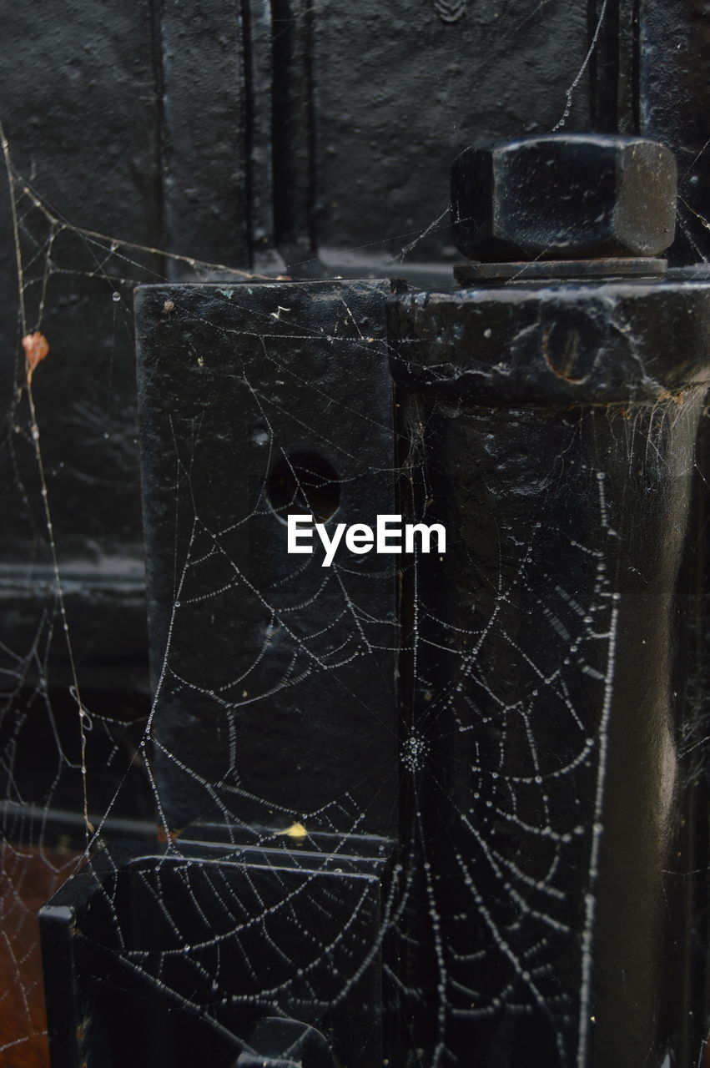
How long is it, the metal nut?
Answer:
4cm.
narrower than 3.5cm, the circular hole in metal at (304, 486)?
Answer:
Yes.
